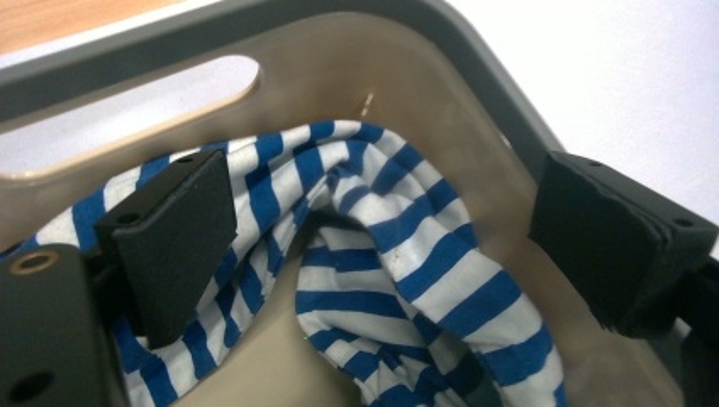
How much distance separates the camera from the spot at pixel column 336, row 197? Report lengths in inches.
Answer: 4.8
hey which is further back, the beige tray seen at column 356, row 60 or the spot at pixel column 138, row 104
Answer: spot at pixel column 138, row 104
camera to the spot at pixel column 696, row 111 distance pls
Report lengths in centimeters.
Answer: 21.5
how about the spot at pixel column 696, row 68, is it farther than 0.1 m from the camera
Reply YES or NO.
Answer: YES.
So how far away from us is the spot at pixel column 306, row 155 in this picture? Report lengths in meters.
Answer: 0.124
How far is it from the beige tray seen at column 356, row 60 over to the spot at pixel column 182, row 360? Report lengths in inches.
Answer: 5.0
